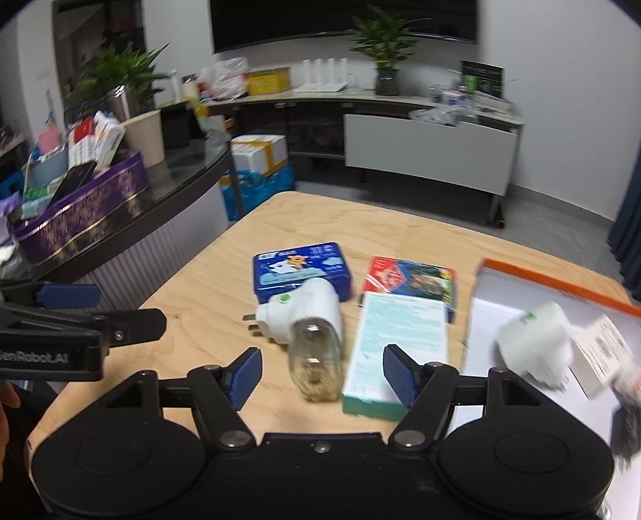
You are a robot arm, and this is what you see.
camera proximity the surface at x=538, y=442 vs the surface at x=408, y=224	surface at x=538, y=442
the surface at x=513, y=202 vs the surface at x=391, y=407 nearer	surface at x=391, y=407
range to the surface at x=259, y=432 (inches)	7.7
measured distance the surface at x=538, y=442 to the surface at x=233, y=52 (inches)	77.2
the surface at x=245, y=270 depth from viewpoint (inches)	13.3
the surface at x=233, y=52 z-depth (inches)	51.8
